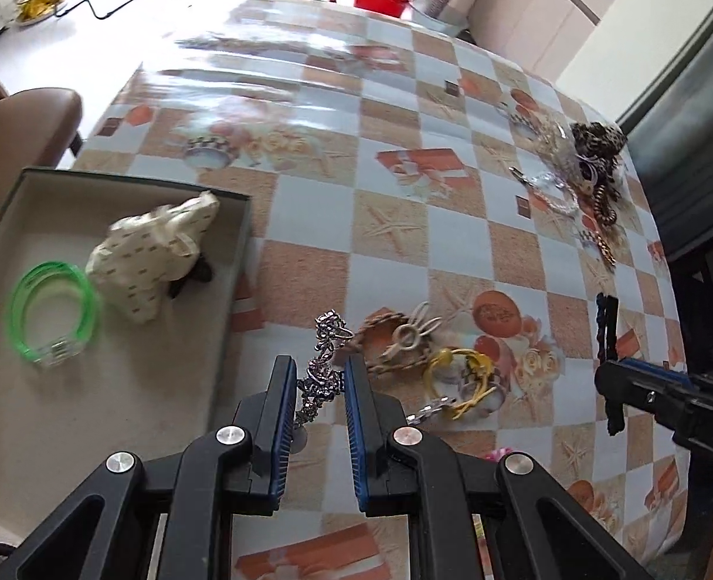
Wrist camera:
**Question:** Can you tell how far the grey tray at (218, 339) is from the camera?
**Answer:** About 9.1 inches

**Question:** distance from camera to the surface at (159, 184)?
**Answer:** About 8.9 inches

**Question:** Please tell me the depth of the cream dotted scrunchie at (156, 254) as seen from the camera.
**Answer:** About 7.3 inches

**Question:** Between the surface at (294, 488) and the surface at (473, 127), how much farther out is the latter?
**Answer:** About 6.9 inches

**Question:** From this vantage point, how far off is the surface at (393, 455)?
**Answer:** About 3.2 inches

**Question:** Looking at this photo, is the surface at (512, 217) or the surface at (327, 515) farther from where the picture was taken?
**Answer:** The surface at (512, 217)

**Question:** Estimate depth: the surface at (584, 502).
**Answer:** About 10.1 inches

